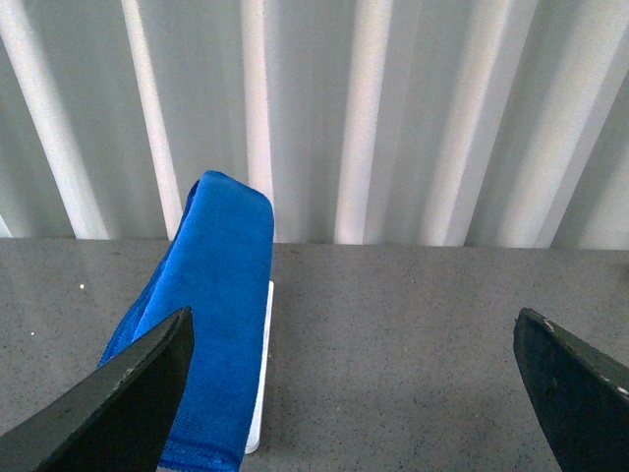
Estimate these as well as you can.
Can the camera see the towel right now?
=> yes
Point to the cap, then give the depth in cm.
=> cap not visible
